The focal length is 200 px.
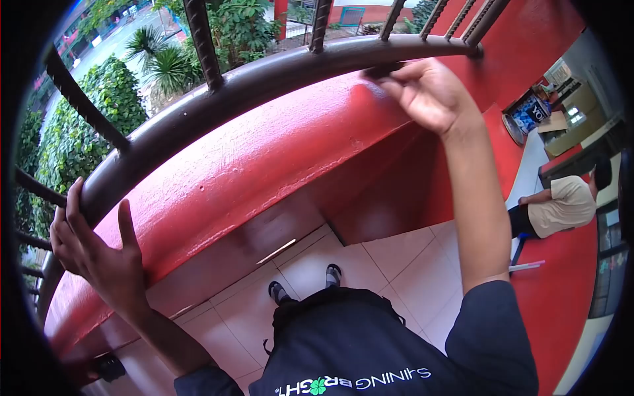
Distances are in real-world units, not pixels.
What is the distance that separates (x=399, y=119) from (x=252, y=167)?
21.9cm

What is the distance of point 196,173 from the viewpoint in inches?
8.05

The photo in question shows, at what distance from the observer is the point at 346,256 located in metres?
1.449

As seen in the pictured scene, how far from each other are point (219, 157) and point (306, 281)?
1272 mm

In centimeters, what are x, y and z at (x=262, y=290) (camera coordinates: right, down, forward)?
(-42.8, 64.9, 125.5)

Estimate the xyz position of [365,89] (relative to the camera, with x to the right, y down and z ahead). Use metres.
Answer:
(0.064, -0.168, 0.284)

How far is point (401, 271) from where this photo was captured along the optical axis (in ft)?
4.571

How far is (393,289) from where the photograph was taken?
1406 millimetres

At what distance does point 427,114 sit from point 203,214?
0.274m

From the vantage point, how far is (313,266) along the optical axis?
54.34 inches

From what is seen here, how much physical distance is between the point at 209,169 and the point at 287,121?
0.373 feet

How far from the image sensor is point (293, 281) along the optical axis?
1.309m

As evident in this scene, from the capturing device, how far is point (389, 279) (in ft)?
4.708

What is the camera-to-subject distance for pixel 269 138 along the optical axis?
9.15 inches

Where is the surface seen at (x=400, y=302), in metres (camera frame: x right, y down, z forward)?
(0.617, 0.859, 1.406)

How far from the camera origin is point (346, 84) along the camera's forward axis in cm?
27.9
